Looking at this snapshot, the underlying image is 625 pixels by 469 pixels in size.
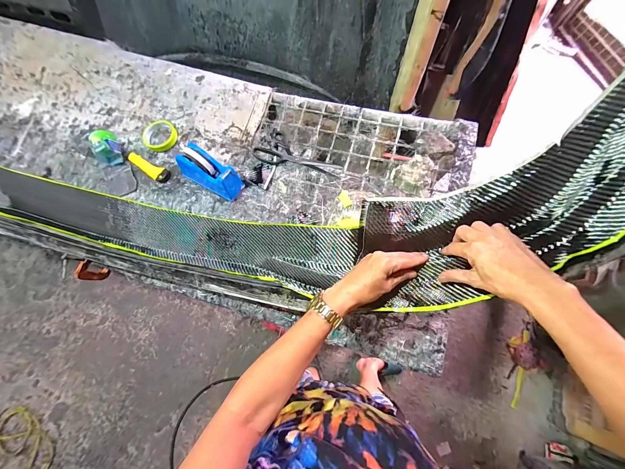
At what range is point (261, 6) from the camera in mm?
1294

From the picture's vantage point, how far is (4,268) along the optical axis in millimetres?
1610

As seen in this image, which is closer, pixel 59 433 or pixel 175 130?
pixel 175 130

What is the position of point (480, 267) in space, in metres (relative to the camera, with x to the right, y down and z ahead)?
(0.222, 0.043, 0.366)

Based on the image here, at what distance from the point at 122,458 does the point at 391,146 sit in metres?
1.734

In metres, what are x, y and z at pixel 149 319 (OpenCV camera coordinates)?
(-0.835, 0.434, 1.420)

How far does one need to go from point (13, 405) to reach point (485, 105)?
2.819 meters

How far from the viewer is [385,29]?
118.4 centimetres

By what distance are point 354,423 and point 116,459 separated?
1.483m

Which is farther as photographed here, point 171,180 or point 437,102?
point 437,102

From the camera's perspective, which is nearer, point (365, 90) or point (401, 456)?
point (401, 456)

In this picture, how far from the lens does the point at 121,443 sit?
1.280m

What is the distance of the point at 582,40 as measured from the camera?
5.659 ft

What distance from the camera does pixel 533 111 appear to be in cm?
206.0

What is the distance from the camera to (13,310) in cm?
144.8

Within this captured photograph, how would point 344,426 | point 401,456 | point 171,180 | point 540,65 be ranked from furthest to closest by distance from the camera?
1. point 540,65
2. point 171,180
3. point 344,426
4. point 401,456

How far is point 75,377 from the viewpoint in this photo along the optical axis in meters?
1.377

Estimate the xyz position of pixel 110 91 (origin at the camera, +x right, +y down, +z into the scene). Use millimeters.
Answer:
(-619, -439, 851)

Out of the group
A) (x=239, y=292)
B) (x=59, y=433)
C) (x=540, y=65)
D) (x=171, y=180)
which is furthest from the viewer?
(x=540, y=65)

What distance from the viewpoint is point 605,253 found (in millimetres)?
369

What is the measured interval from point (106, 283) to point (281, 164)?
4.386ft

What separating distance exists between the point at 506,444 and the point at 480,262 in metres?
1.406

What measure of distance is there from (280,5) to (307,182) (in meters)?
1.065
